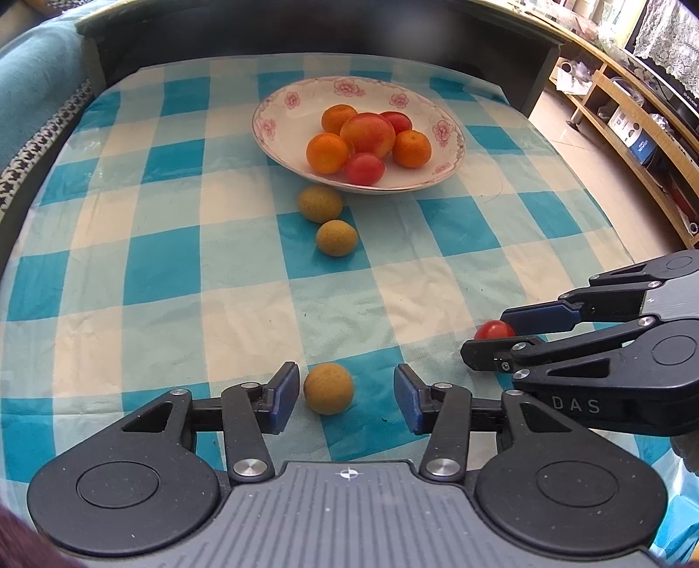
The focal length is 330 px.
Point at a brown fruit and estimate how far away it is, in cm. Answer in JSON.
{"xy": [329, 388], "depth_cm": 15.1}
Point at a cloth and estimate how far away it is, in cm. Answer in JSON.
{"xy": [175, 270], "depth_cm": 19.3}
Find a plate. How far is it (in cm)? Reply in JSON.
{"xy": [450, 130], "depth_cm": 26.5}
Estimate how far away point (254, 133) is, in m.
0.222
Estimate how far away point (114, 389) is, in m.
0.148
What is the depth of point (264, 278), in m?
0.202
